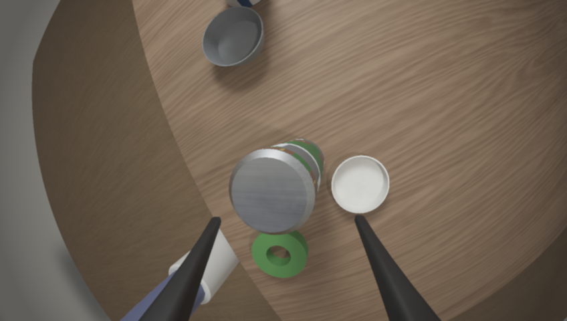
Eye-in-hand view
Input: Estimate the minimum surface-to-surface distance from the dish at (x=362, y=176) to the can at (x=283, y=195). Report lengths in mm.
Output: 12
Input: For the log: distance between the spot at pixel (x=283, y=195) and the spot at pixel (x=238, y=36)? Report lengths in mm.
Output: 225
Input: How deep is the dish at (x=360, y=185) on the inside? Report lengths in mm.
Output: 11
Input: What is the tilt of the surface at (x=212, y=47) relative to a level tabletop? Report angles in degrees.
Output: 75
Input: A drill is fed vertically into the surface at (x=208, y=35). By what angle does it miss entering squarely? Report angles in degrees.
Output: 75
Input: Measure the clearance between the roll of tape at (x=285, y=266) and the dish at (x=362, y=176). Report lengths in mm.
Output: 65
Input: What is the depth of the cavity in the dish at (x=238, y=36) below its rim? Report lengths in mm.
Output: 27
